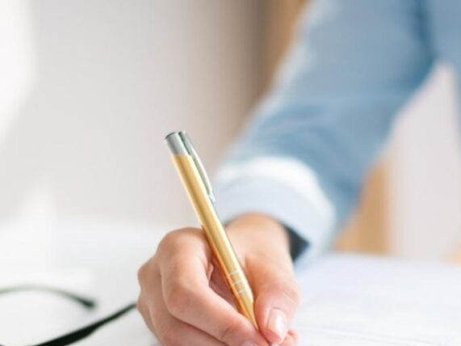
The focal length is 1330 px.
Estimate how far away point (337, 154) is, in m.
1.015
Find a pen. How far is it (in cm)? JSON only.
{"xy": [215, 229], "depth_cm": 68.2}
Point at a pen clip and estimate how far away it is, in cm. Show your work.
Position in the image: (198, 165)
Edges: (182, 132), (214, 202)
Apparent size = sqrt((214 - 182)**2 + (202 - 132)**2) = 77 px
Actual size ~ 4.0 cm
Depth = focal length * actual size / apparent size = 1330 * 4.0 / 77 = 69.1 cm
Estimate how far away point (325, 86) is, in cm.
103.0
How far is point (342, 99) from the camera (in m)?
1.027
